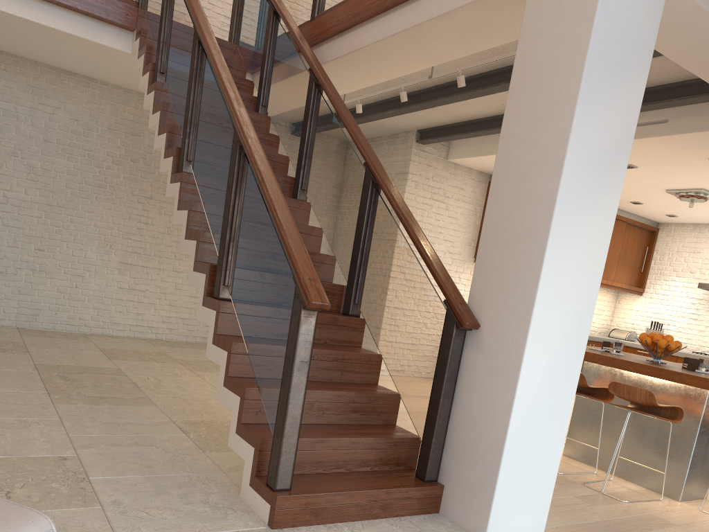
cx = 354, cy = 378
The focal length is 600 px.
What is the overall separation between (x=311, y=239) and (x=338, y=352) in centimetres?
123

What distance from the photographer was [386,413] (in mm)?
3565

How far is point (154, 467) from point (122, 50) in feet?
14.2

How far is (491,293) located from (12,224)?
5.84 metres

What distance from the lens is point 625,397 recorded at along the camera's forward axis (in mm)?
4103

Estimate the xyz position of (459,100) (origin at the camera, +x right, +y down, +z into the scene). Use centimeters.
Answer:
(95, -253, 548)

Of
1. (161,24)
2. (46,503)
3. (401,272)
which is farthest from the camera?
(161,24)

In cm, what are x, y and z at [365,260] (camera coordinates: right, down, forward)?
(7, -76, 388)

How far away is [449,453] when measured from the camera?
3233mm

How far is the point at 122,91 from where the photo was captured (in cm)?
689

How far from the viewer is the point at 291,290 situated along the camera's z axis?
9.11 ft

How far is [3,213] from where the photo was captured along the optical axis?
258 inches

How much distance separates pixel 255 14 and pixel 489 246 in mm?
4062

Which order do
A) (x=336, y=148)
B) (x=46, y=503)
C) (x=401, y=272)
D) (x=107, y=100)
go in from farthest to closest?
(x=107, y=100), (x=336, y=148), (x=401, y=272), (x=46, y=503)

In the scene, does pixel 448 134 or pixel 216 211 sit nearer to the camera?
pixel 216 211

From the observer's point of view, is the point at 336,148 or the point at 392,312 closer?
the point at 392,312

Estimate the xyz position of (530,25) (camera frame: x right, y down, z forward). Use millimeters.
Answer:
(845, -1697, 2907)

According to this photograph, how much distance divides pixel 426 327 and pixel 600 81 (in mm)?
1418

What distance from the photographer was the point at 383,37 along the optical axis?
169 inches

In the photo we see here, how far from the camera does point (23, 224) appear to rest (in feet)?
21.9

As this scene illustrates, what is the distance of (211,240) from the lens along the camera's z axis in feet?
12.4

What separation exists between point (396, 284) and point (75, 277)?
497 centimetres

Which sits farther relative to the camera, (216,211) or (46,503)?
(216,211)
